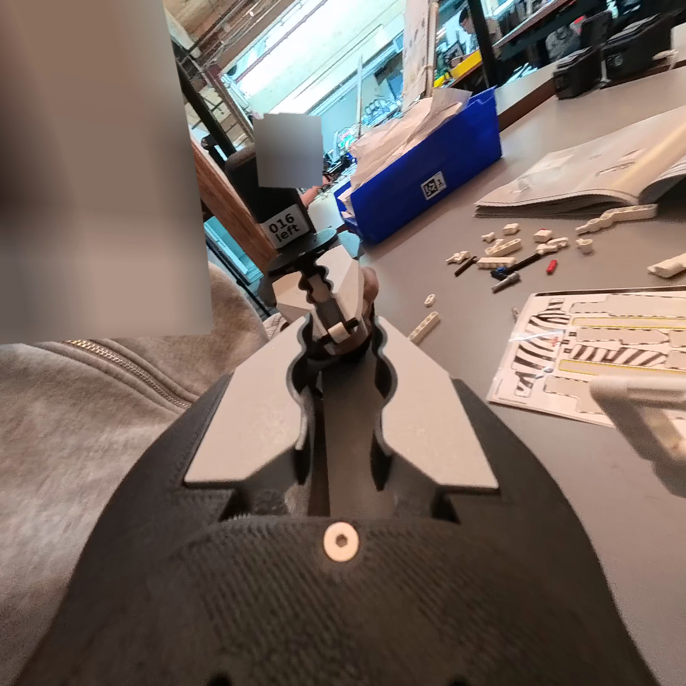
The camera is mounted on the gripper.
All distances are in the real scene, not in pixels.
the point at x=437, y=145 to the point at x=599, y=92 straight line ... 11.0 in.
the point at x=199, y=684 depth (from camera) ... 1.4 in.
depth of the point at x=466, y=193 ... 19.1 in.
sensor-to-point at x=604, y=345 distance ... 6.7 in.
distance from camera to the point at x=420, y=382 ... 3.6 in.
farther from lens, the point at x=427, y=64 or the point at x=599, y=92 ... The point at x=427, y=64.
